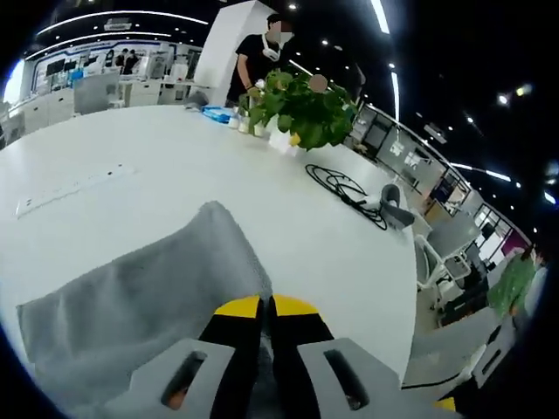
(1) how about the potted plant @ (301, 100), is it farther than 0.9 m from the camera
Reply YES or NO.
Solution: NO.
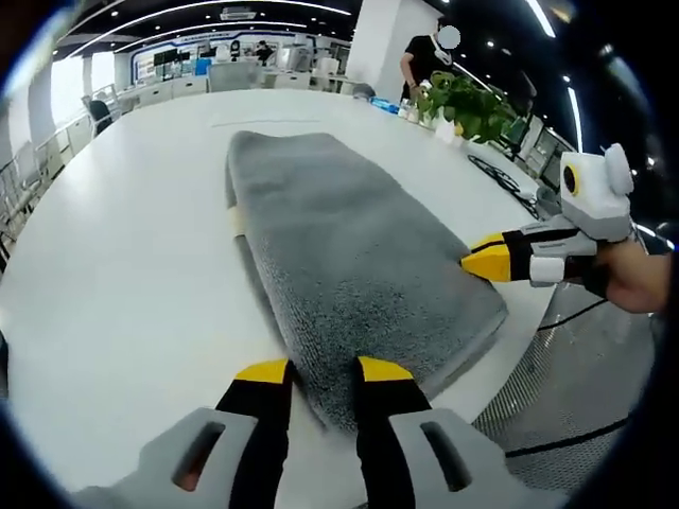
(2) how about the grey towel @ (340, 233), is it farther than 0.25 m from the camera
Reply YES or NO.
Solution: NO.
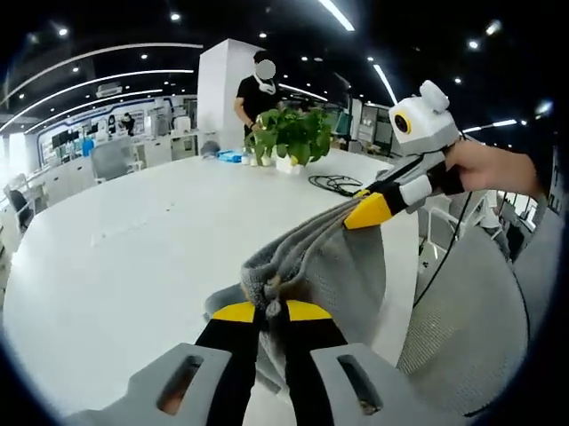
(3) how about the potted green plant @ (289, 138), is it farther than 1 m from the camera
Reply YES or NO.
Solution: NO.
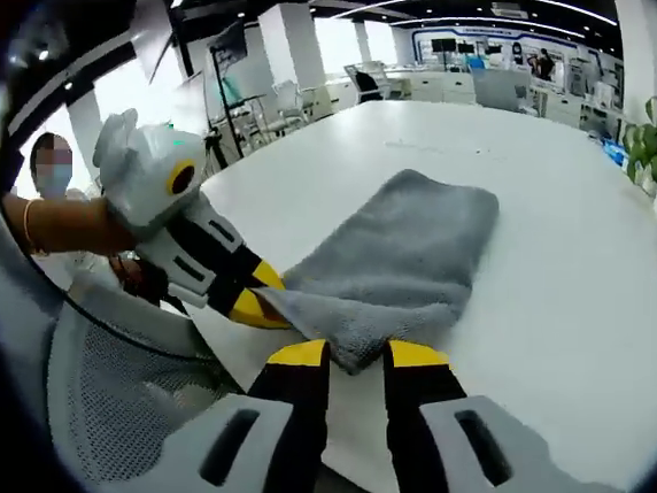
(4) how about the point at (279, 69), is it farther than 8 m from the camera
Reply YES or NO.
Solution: NO.
